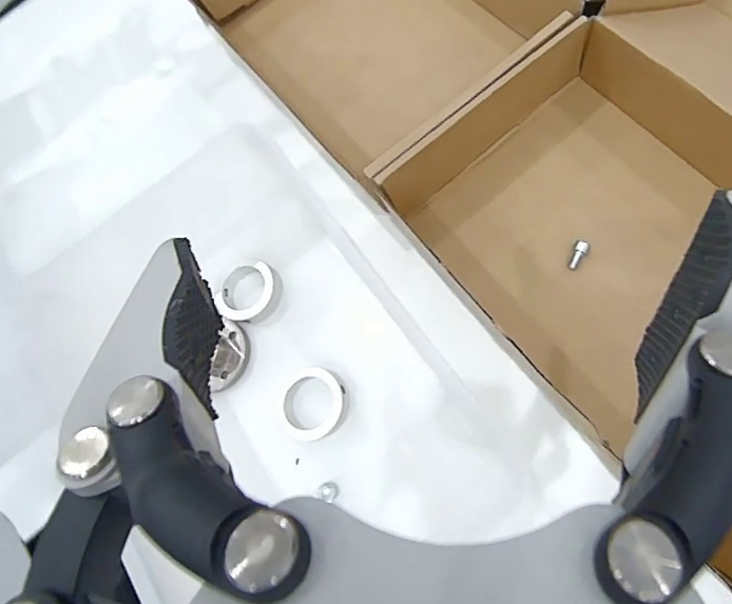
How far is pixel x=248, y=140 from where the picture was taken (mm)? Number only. 358
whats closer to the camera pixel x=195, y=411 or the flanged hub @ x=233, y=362 pixel x=195, y=411
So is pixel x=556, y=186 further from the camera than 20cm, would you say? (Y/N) Y
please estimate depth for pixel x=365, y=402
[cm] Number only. 38.9
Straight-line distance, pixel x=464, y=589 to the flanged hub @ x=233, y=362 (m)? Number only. 0.370
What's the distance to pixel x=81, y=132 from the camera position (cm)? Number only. 54.2
